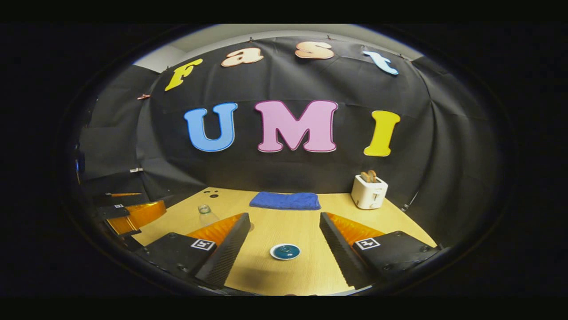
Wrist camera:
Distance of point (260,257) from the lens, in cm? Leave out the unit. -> 34.8
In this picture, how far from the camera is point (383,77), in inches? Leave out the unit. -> 21.0
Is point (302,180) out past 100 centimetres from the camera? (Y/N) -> N
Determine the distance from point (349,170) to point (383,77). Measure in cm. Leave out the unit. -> 69.6
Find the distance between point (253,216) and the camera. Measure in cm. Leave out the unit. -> 60.1
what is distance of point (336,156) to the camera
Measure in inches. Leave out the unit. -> 27.8
